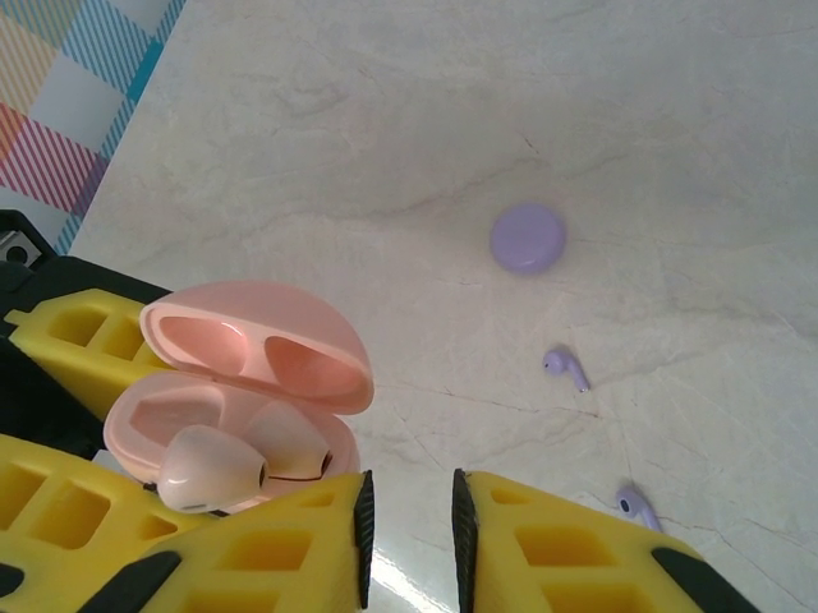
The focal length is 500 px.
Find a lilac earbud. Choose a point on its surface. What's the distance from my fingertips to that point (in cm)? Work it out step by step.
Where the fingertips would meet: at (410, 497), depth ≈ 9.3 cm
Lilac earbud: at (557, 360), depth ≈ 31.6 cm
Forward = object depth - fingertip depth = 31.6 - 9.3 = 22.3 cm
Right of the fingertips ≈ 9.6 cm
Down from the fingertips ≈ -0.2 cm
Straight-line distance = √(forward² + right² + down²) = √(22.3² + 9.6² + (-0.2)²) = 24.3 cm
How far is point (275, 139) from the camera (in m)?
0.496
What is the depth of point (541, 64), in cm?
38.4
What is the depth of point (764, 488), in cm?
26.2
